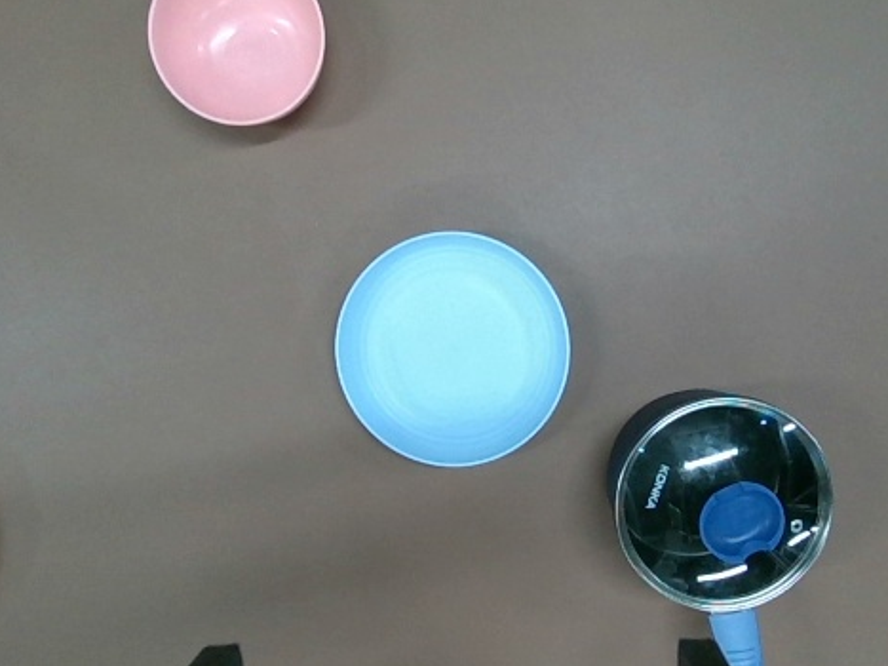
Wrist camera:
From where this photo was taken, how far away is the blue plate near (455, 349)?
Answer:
Looks like 25.4 in.
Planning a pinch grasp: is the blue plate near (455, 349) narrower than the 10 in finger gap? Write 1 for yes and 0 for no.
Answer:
1
